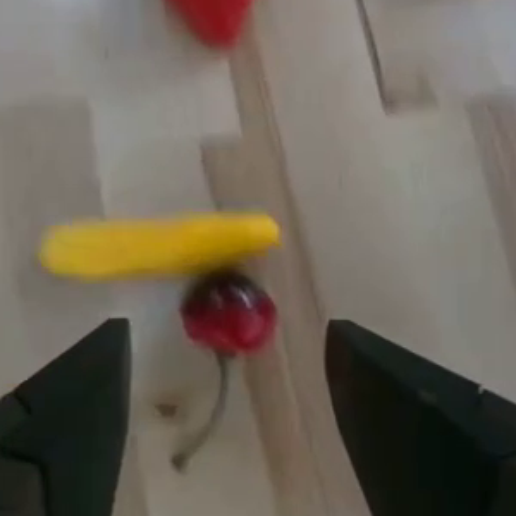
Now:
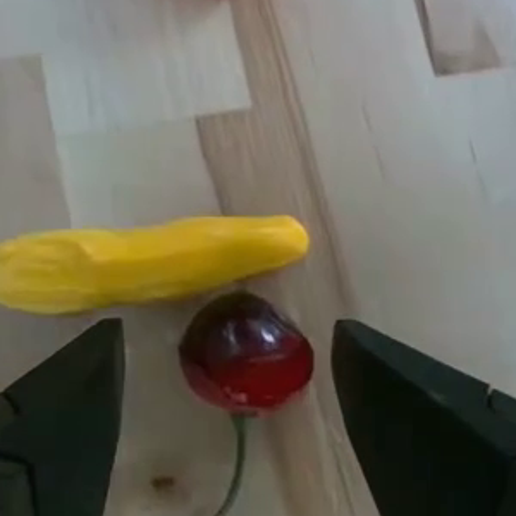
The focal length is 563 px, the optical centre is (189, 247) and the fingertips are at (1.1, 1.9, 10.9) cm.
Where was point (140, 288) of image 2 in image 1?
[154, 264]
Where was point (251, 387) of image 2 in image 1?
[232, 335]
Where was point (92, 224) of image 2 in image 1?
[121, 220]
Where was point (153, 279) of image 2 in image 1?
[164, 258]
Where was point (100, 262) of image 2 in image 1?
[126, 244]
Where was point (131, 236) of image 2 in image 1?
[149, 227]
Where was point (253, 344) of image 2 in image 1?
[234, 303]
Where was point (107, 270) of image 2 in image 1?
[131, 252]
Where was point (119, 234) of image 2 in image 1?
[140, 226]
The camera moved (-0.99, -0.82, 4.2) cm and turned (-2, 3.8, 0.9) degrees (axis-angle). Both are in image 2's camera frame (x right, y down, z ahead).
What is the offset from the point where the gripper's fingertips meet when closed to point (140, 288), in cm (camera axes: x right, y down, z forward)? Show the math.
Same point in image 1: (154, 264)
Lens distortion: small
With the camera's turn undone = (154, 264) rotated by (2, -3.8, -0.9) degrees = (116, 245)
Shift in y = 245 - 288 = -43 px
Pixels from centre = 245 - 247 = -2 px
Depth = (focal length * move down - pixels from centre * move ahead) / shift = (563 * (-0.82) - (-2) * 4.2) / (-43) = (-461.66 - (-8.4)) / (-43) = -453.26 / (-43) = 10.5 cm
Right of the camera = (x - centre x) * depth / focal length = (140 - 189) * 10.5 / 563 = -0.9 cm
Down from the camera = (y - centre y) * depth / focal length = (288 - 247) * 10.5 / 563 = 0.8 cm
From the fingertips = (right, down, depth) - fingertips = (-0.9, 0.8, 10.5) - (1.1, 1.9, 10.9) = (-2.0, -1.1, -0.4) cm
Is that point where the fingertips would close? maybe
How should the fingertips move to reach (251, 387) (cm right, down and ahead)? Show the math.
Same point in image 1: (232, 335)
Lens distortion: small
With the camera's turn undone = (232, 335) rotated by (2, -3.8, -0.9) degrees = (196, 314)
Shift in y = 314 - 387 = -73 px
Pixels from centre = 314 - 247 = 67 px
Depth = (focal length * move down - pixels from centre * move ahead) / shift = (563 * (-0.82) - 67 * 4.2) / (-73) = (-461.66 - 281.4) / (-73) = -743.06 / (-73) = 10.2 cm
Right of the camera = (x - centre x) * depth / focal length = (251 - 189) * 10.2 / 563 = 1.1 cm
Down from the camera = (y - centre y) * depth / focal length = (387 - 247) * 10.2 / 563 = 2.5 cm
From the fingertips = (right, down, depth) - fingertips = (1.1, 2.5, 10.2) - (1.1, 1.9, 10.9) = (0.0, 0.6, -0.7) cm
Is that point where the fingertips would close? yes
